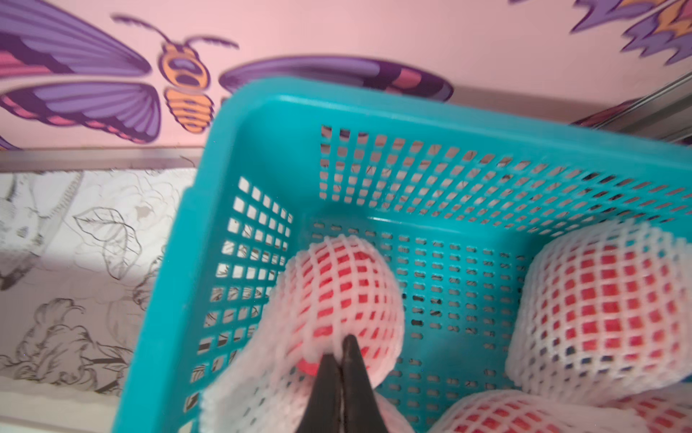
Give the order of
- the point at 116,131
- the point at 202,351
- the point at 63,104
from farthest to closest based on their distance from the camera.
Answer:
the point at 116,131
the point at 63,104
the point at 202,351

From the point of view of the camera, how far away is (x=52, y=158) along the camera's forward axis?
0.218 m

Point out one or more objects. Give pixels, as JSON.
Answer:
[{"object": "foam net", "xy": [258, 379]}, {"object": "apple", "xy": [324, 331]}]

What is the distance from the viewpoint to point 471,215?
0.639ft

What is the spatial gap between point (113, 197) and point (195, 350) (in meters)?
0.183

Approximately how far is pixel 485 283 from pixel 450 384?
0.081 m

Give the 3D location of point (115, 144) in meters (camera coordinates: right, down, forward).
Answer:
(-0.214, -0.060, 0.232)

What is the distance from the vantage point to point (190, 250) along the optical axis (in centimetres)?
10.3

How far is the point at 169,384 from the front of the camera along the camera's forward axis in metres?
0.093

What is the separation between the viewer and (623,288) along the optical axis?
0.141 m

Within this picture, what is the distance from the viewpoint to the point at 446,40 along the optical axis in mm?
152

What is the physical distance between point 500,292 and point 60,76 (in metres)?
0.358

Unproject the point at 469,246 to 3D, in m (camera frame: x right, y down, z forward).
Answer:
(0.115, 0.028, 0.216)

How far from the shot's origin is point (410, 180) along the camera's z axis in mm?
166

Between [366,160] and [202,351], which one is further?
[366,160]

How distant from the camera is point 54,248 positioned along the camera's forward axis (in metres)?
0.197

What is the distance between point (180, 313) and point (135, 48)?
15.1 centimetres

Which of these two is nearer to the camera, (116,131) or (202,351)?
(202,351)
